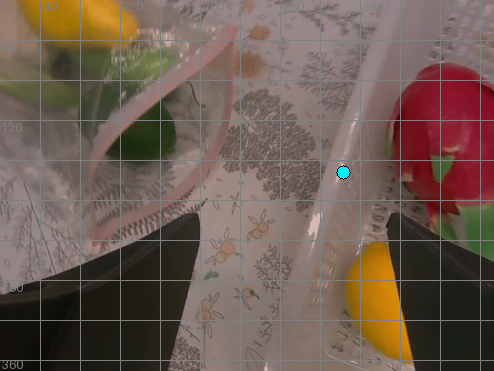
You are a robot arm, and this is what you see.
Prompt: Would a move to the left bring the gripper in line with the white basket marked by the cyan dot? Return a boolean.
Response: False

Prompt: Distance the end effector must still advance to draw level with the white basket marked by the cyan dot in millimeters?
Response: 74 mm

